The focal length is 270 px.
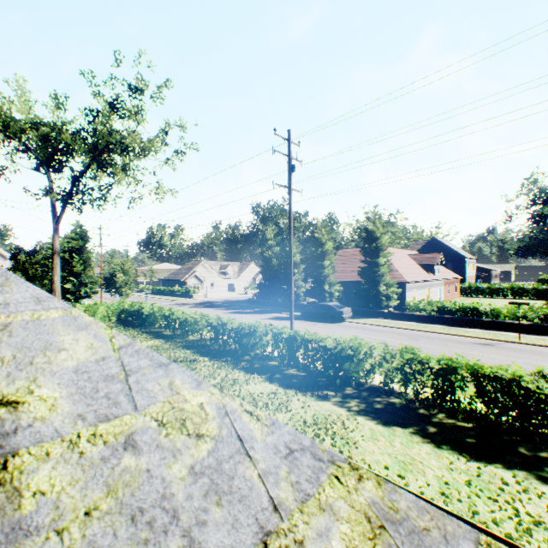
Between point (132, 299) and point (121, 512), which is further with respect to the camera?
point (132, 299)

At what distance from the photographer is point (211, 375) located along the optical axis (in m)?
12.1

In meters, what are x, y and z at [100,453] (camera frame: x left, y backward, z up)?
(0.35, -0.55, -0.36)

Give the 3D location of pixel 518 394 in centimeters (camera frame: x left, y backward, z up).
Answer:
(-620, -695, -305)

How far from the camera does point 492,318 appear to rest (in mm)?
20938

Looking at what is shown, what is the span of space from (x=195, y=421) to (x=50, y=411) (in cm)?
30

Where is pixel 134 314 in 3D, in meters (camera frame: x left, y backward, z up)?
(13.42, -26.42, -3.92)

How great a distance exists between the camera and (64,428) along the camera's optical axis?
0.55 m

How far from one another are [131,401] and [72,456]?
0.14 meters

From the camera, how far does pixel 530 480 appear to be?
19.0 feet

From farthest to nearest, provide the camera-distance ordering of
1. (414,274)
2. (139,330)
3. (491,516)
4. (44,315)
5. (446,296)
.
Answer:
(446,296) > (414,274) > (139,330) > (491,516) > (44,315)

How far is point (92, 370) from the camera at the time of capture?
2.19ft

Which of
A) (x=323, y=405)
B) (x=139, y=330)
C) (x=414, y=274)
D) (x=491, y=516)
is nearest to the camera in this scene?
(x=491, y=516)

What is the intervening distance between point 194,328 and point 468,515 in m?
16.0

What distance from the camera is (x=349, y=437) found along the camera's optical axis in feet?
24.2

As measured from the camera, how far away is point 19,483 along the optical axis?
1.53 feet

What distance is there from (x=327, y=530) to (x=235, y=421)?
0.31 metres

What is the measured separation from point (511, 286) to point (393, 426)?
49.4m

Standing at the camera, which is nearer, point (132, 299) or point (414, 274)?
point (414, 274)

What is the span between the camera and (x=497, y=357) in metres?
14.0

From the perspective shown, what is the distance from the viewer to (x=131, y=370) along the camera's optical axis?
0.71 metres

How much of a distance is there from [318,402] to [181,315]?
1324 centimetres
